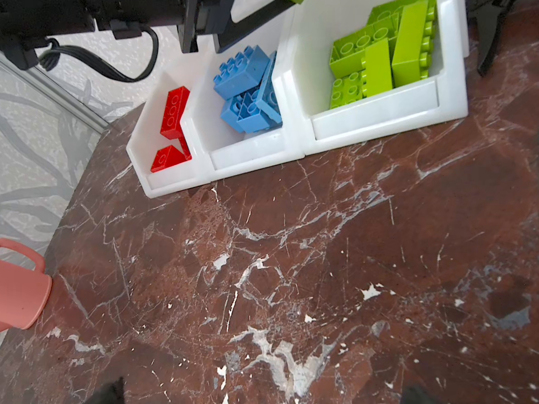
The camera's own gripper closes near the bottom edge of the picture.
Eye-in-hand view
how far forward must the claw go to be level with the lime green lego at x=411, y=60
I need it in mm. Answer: 199 millimeters
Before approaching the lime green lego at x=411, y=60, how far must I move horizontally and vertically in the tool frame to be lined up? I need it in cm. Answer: right by 12.2 centimeters, then up by 8.7 centimeters
